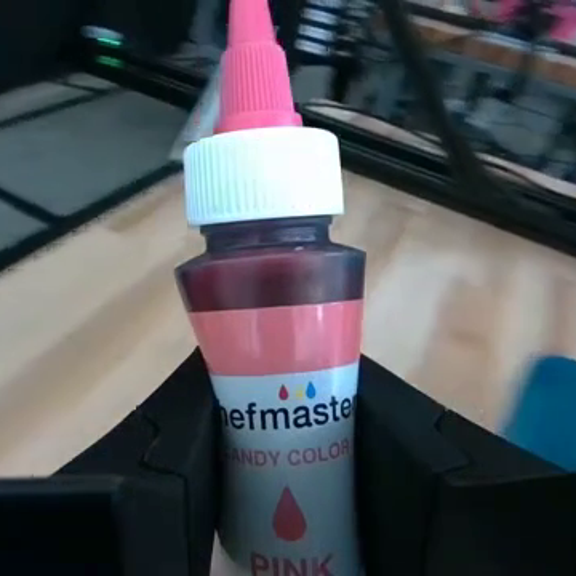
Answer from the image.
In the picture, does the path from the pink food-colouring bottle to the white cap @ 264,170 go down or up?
up
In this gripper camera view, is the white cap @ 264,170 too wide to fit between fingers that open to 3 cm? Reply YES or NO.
NO
